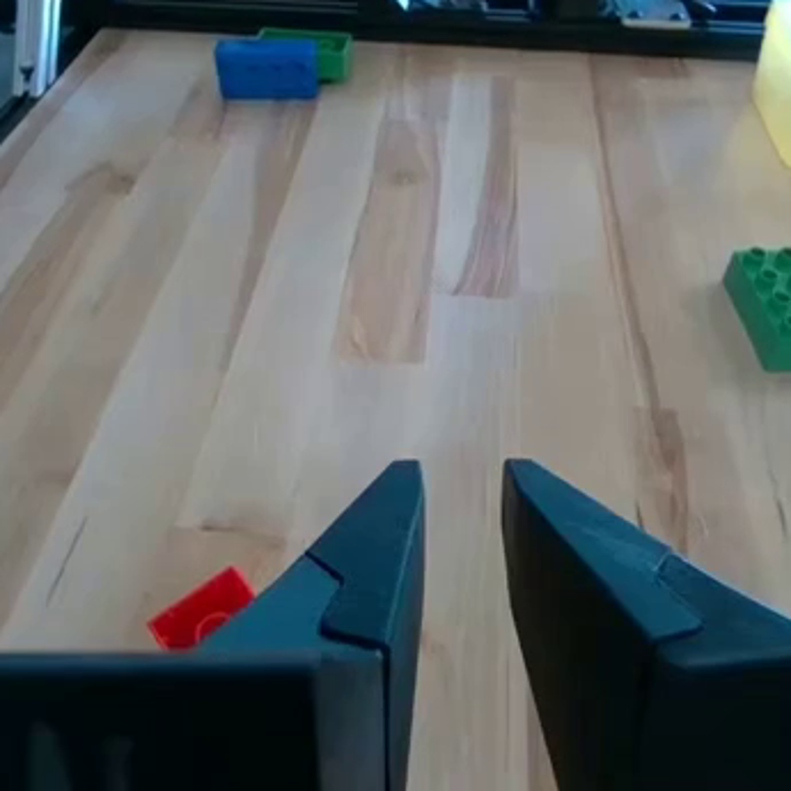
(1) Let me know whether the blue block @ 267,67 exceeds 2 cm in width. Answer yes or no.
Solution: yes
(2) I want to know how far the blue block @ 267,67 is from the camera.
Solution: roughly 48.9 cm
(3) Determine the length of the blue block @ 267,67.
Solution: roughly 6.5 cm
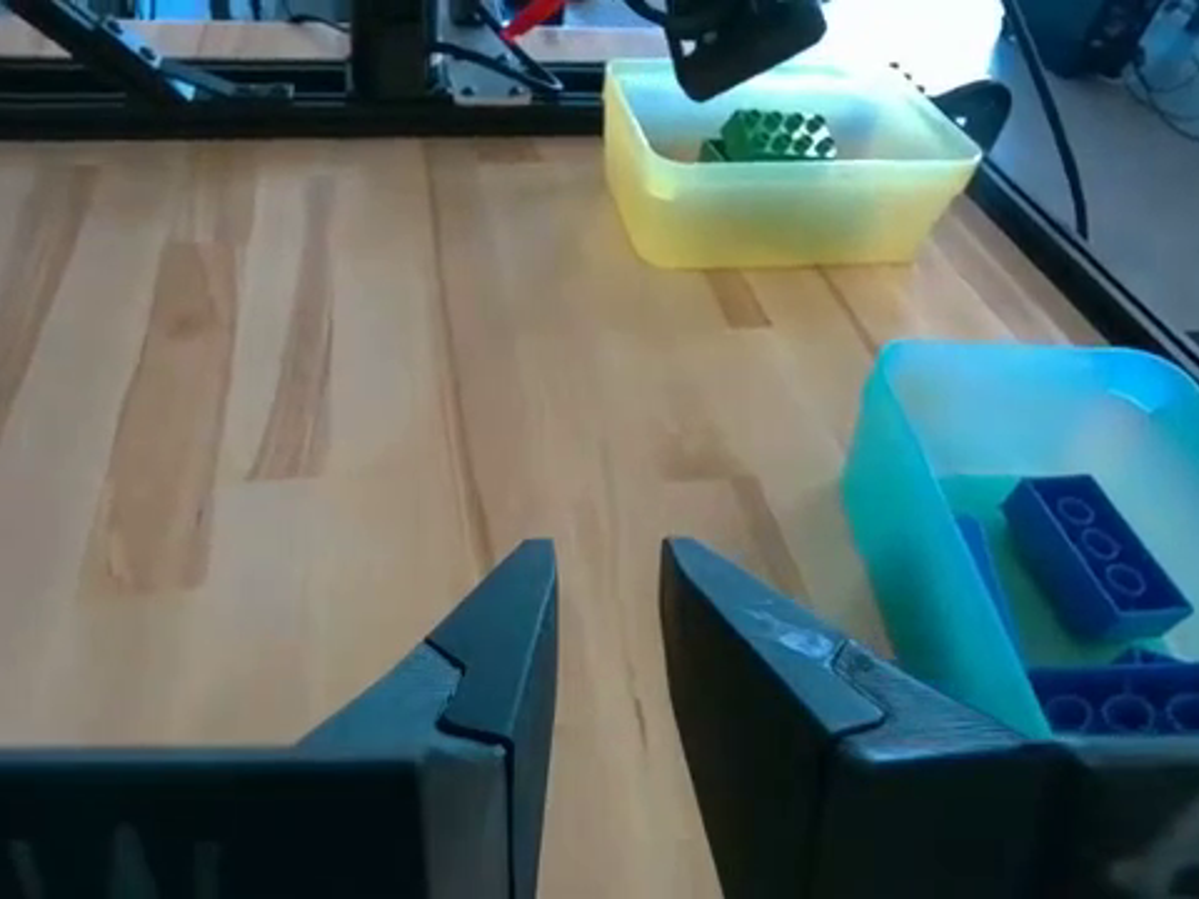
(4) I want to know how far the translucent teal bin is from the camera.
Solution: roughly 32.9 cm
